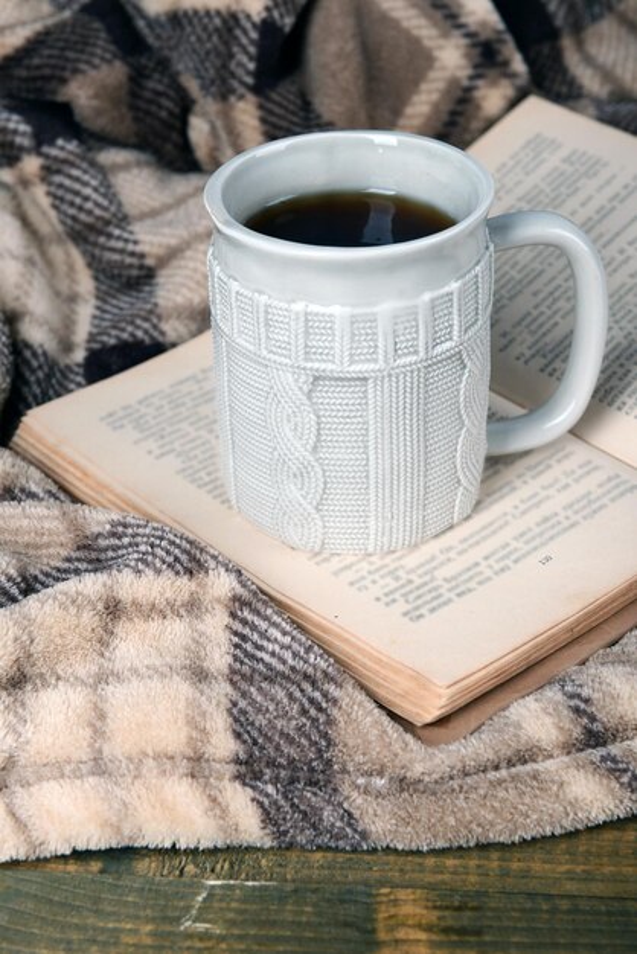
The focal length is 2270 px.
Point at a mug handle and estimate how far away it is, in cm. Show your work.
Location: (584, 331)
Endpoints: (547, 441), (563, 218)
Span in pixels = sqrt((563 - 547)^2 + (441 - 218)^2) = 224 px
Actual span ≈ 7.2 cm
Depth = focal length * actual span / span in pixels = 2270 * 7.2 / 224 = 73.0 cm
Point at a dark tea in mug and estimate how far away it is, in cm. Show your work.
Location: (349, 218)
Endpoints: (244, 223), (453, 220)
Span in pixels = sqrt((453 - 244)^2 + (223 - 220)^2) = 209 px
Actual span ≈ 6.5 cm
Depth = focal length * actual span / span in pixels = 2270 * 6.5 / 209 = 70.6 cm
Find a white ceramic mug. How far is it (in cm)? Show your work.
Location: (374, 345)
Endpoints: (352, 549), (392, 134)
Span in pixels = sqrt((392 - 352)^2 + (549 - 134)^2) = 417 px
Actual span ≈ 12.6 cm
Depth = focal length * actual span / span in pixels = 2270 * 12.6 / 417 = 68.6 cm
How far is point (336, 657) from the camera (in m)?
0.690
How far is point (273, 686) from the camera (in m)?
0.670
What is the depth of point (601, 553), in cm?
71.4
